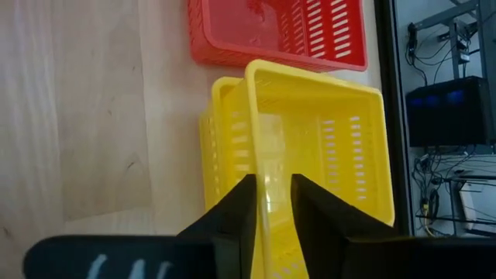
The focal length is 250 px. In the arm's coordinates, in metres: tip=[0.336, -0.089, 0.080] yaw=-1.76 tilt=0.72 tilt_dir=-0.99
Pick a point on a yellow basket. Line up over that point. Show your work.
Yellow basket: at (291, 121)
Where the gripper would land: (209, 179)
Offset right in the image ~ 0.078 m
Offset up in the image ~ 0.049 m
Image right, in the arm's axes = (cos(yaw), sin(yaw)) = (cos(-1.76), sin(-1.76)) = (-0.188, -0.982)
Image up, in the arm's axes = (-sin(yaw), cos(yaw)) = (0.982, -0.188)
Move = offset right * image right + offset up * image up = 0.078 * (-0.188, -0.982) + 0.049 * (0.982, -0.188) = (0.033, -0.086) m
Target = tip + move = (0.336, -0.089) + (0.033, -0.086) = (0.369, -0.175) m
Distance to move = sqrt(0.033**2 + (-0.086)**2) = 0.092 m
Lined up already (within 0.02 m)? 0.092 >= 0.02, so no
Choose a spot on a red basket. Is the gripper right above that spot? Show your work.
Red basket: at (304, 34)
Where the gripper would land: (209, 179)
Offset right in the image ~ 0.099 m
Offset up in the image ~ 0.137 m
Image right, in the arm's axes = (cos(yaw), sin(yaw)) = (cos(-1.76), sin(-1.76)) = (-0.188, -0.982)
Image up, in the arm's axes = (-sin(yaw), cos(yaw)) = (0.982, -0.188)
Move = offset right * image right + offset up * image up = 0.099 * (-0.188, -0.982) + 0.137 * (0.982, -0.188) = (0.116, -0.123) m
Target = tip + move = (0.336, -0.089) + (0.116, -0.123) = (0.452, -0.212) m
Distance to move = sqrt(0.116**2 + (-0.123)**2) = 0.169 m
Lined up (within 0.02 m)? 0.169 >= 0.02, so no
